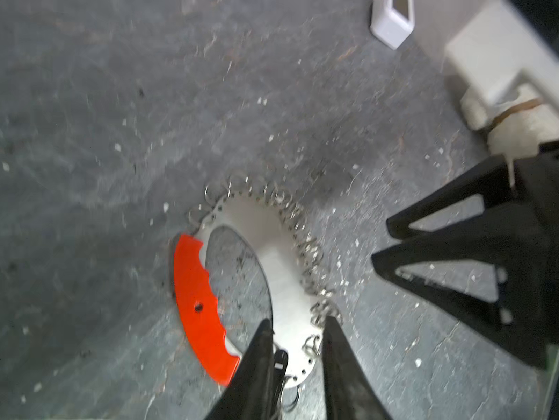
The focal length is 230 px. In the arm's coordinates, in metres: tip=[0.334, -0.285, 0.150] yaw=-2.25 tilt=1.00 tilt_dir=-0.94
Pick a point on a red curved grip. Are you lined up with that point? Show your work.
Red curved grip: at (197, 301)
Going straight down, the gripper lands at: (242, 333)
Offset right in the picture ≈ -0.040 m
Offset up in the picture ≈ 0.023 m
Picture right, in the arm's axes = (cos(yaw), sin(yaw)) = (cos(-2.25), sin(-2.25)) = (-0.628, -0.778)
Picture up, in the arm's axes = (-sin(yaw), cos(yaw)) = (0.778, -0.628)
Move = offset right × picture right + offset up × picture up = -0.040 × (-0.628, -0.778) + 0.023 × (0.778, -0.628) = (0.043, 0.017) m
New position = tip + move = (0.334, -0.285) + (0.043, 0.017) = (0.377, -0.268) m
Distance to move = √(0.043² + 0.017²) = 0.046 m
Lined up (within 0.02 m)? 0.046 ≥ 0.02, so no
